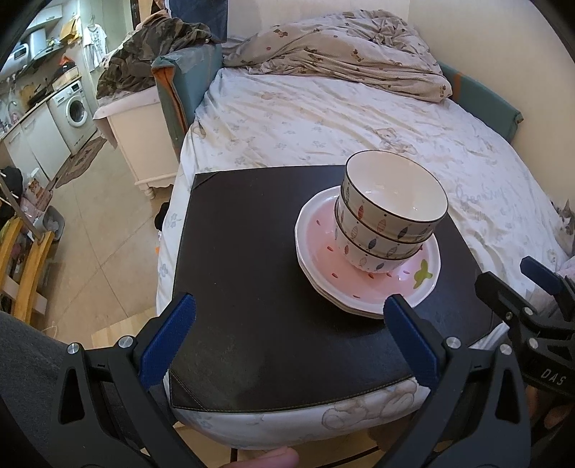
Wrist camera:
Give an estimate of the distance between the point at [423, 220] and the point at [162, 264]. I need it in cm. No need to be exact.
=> About 33cm
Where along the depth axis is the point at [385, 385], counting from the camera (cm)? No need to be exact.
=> About 19cm
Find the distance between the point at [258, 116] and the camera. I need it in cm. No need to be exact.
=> About 55cm
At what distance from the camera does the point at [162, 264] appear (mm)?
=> About 288mm
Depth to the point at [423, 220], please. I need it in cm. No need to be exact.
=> About 16cm
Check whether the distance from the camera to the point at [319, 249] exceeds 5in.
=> Yes
